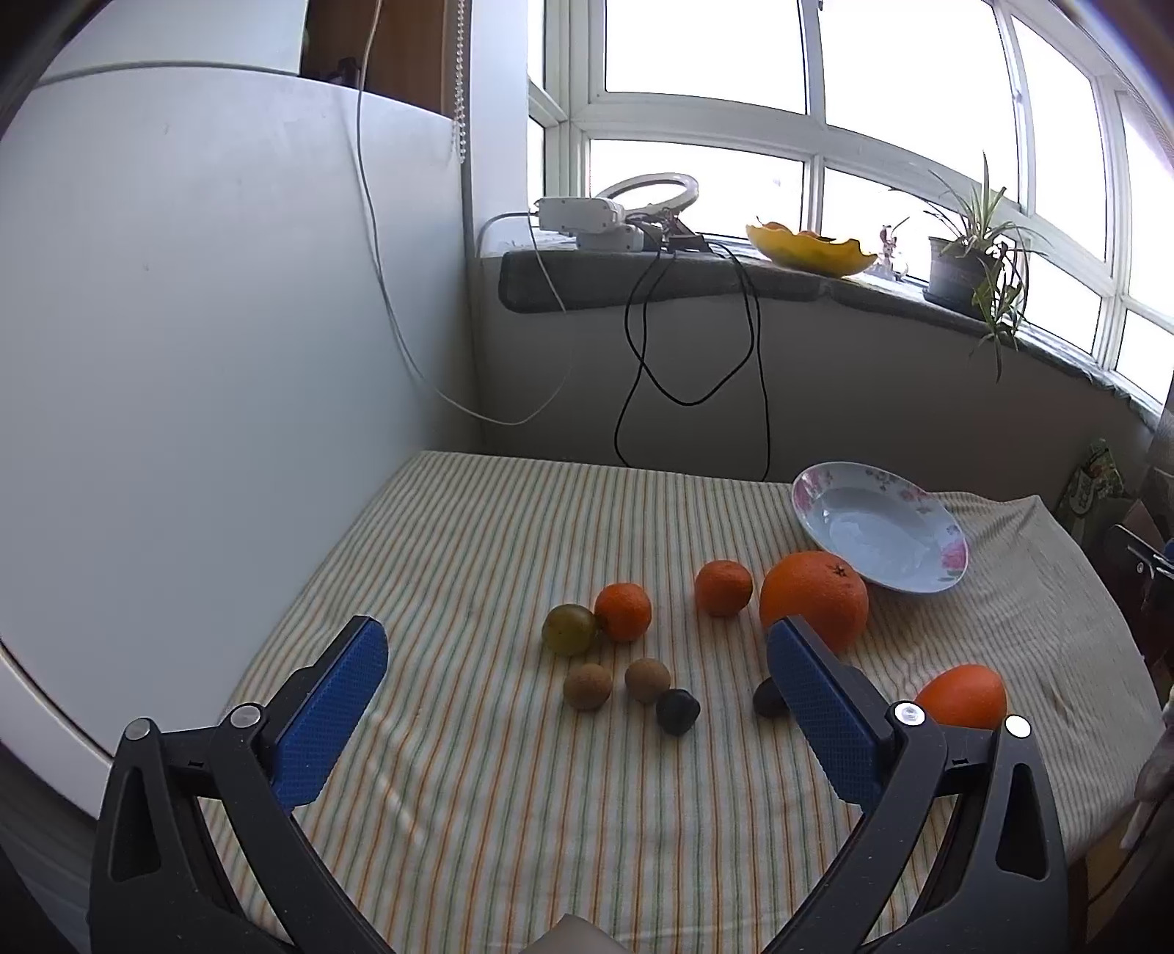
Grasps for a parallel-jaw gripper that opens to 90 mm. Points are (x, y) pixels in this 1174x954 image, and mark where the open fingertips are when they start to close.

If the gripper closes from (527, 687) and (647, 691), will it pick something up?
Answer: No

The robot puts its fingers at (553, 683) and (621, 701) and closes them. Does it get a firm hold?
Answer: Yes

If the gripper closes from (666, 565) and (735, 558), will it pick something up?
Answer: No

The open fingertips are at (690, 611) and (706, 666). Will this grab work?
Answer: No

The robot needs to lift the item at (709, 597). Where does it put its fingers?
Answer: [[682, 604], [755, 590]]

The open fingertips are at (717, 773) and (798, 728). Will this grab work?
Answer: No

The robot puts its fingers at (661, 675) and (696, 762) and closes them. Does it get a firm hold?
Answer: No

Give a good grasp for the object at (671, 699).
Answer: [[635, 707], [711, 730]]

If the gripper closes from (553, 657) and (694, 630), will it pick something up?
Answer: No

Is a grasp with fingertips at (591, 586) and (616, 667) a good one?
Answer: Yes

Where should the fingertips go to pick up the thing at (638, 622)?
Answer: [[586, 598], [608, 655]]

